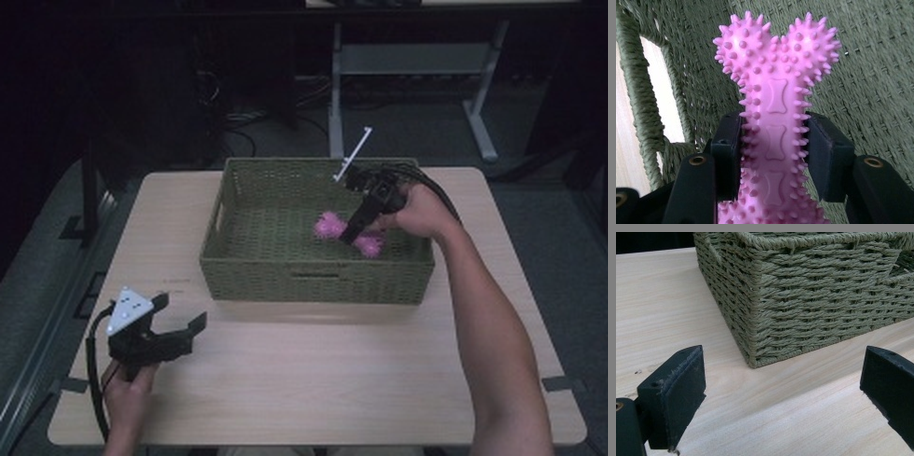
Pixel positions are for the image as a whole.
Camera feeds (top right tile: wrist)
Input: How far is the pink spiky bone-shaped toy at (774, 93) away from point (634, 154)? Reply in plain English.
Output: The distance from the pink spiky bone-shaped toy at (774, 93) to point (634, 154) is 24.2 centimeters.
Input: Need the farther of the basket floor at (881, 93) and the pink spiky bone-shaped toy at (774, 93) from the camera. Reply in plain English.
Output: Between the basket floor at (881, 93) and the pink spiky bone-shaped toy at (774, 93), the greater distance from the camera belongs to the basket floor.
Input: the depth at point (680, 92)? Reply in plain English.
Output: The distance between the camera and point (680, 92) comes out to 15.8 centimeters.
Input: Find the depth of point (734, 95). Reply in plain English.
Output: The range from the camera to point (734, 95) is 21.7 centimeters.
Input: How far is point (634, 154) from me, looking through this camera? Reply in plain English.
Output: Point (634, 154) has a depth from the camera of 24.0 centimeters.
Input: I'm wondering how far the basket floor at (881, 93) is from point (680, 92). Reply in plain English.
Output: Taking depth into account, point (680, 92) and the basket floor at (881, 93) are 17.9 centimeters apart.
